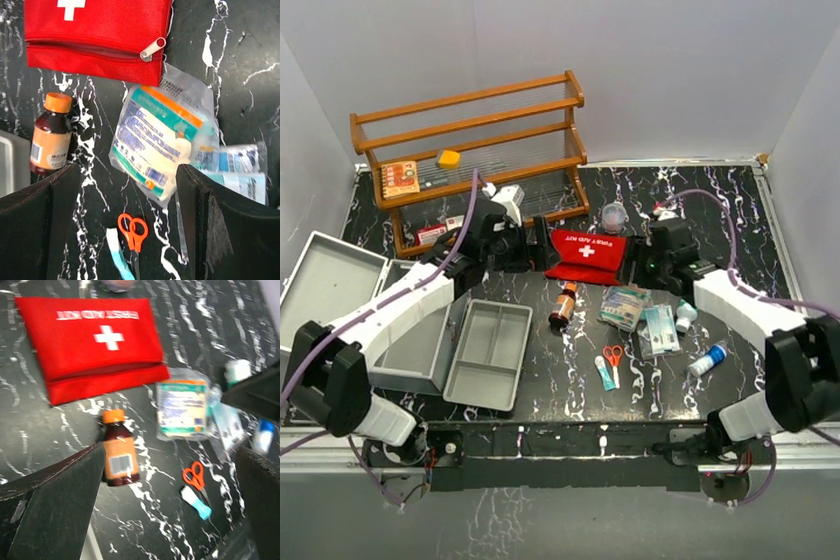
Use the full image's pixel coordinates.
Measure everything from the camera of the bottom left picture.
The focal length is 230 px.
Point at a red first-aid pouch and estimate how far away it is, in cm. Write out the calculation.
Position in the image: (93, 338)
Edge pixels: (82, 298), (104, 393)
Span in pixels = √((104 - 82)² + (393 - 298)²) = 98 px
True span ≈ 13.0 cm
Depth = focal length · true span / span in pixels = 230 · 13.0 / 98 = 30.5 cm
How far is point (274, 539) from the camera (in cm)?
9.1
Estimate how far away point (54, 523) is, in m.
0.087
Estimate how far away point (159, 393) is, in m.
0.369
